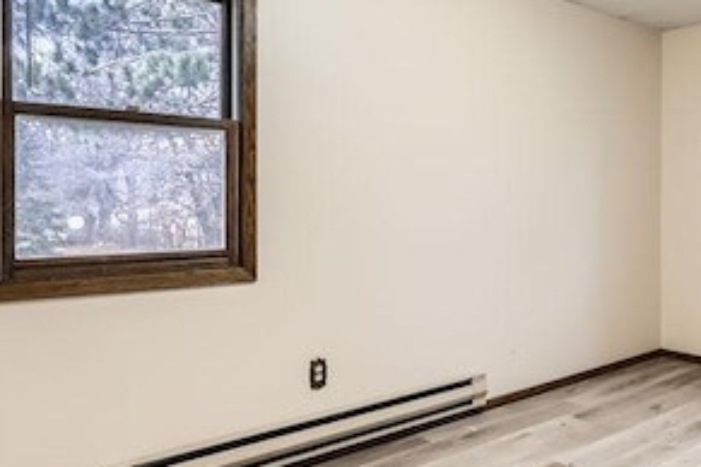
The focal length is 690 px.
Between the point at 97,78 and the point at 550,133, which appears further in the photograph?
the point at 550,133

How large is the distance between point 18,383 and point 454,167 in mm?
2113

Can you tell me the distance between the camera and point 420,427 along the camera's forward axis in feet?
11.6

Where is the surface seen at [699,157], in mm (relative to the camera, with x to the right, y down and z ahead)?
(2431, -530, 4414)

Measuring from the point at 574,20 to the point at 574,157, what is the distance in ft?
2.88

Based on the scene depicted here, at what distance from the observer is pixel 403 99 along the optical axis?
11.4 ft

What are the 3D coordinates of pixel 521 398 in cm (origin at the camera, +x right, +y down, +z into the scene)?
(102, 97, 396)

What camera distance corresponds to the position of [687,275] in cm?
454

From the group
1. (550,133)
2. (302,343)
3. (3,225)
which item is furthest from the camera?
(550,133)

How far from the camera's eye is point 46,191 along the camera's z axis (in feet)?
9.02

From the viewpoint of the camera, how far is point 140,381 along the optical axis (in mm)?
2886

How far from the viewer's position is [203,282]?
2.98m

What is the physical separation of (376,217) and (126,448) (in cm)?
141

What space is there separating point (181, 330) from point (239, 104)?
946mm

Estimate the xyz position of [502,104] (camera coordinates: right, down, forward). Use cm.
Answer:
(88, -74, 385)

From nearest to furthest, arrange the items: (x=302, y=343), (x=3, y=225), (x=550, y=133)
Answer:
(x=3, y=225)
(x=302, y=343)
(x=550, y=133)

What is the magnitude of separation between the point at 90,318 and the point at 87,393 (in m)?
0.27

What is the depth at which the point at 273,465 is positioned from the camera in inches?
123

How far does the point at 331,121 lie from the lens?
328cm

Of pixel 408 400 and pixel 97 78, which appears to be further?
pixel 408 400

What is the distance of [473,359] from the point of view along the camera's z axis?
3776mm

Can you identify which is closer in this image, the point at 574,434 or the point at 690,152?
the point at 574,434

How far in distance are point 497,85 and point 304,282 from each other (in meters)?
1.58
